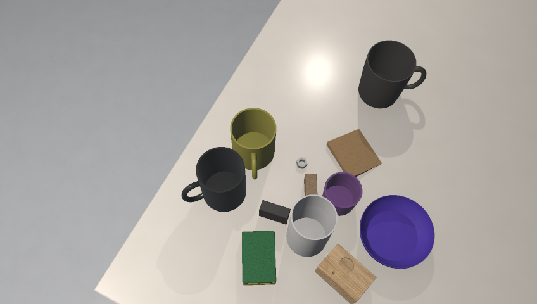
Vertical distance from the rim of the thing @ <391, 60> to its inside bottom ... 109 millimeters
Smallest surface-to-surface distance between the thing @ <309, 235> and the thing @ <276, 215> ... 6 millimeters
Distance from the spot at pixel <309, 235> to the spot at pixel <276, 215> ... 77 millimeters
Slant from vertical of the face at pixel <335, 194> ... 90 degrees
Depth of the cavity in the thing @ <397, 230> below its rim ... 34 millimeters
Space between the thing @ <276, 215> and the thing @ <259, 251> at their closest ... 25 millimeters
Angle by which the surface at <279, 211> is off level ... 0 degrees
